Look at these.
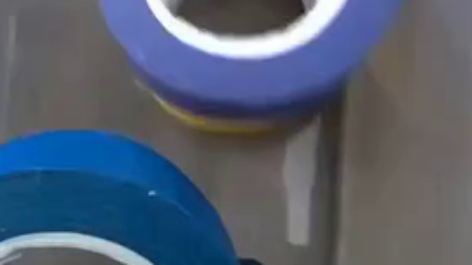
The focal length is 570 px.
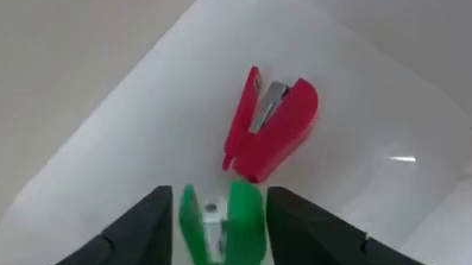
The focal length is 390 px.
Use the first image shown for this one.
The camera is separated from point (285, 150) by 0.163 m.
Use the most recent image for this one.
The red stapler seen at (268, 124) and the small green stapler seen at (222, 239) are 0.054 m apart.
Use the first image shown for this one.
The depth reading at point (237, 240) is 0.159 m.
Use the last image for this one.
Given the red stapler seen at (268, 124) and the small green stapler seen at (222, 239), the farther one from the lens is the red stapler.
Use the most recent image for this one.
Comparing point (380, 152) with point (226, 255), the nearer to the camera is point (226, 255).
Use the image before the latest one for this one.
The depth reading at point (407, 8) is 0.169 m.
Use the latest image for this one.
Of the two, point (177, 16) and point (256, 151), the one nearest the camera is point (256, 151).
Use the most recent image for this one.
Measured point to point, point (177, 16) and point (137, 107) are 0.046 m apart.
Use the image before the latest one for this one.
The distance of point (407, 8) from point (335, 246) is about 0.068 m.
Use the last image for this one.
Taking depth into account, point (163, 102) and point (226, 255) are 0.088 m apart.
